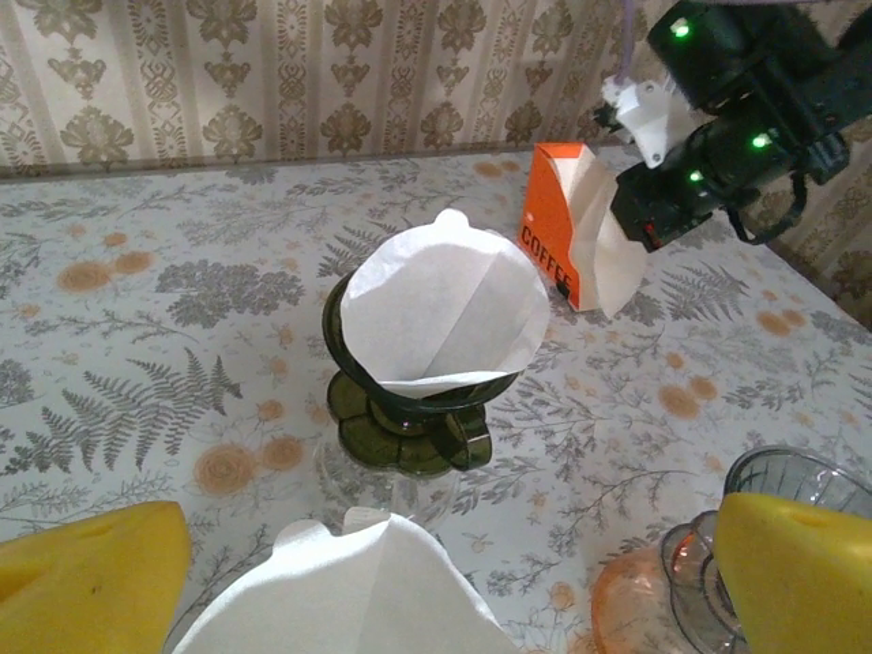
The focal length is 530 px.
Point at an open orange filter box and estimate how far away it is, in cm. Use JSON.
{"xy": [551, 235], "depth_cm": 56.3}
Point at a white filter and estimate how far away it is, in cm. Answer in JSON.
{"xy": [443, 307], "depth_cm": 30.3}
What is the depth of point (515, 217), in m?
0.674
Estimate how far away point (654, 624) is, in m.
0.361
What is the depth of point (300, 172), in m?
0.647
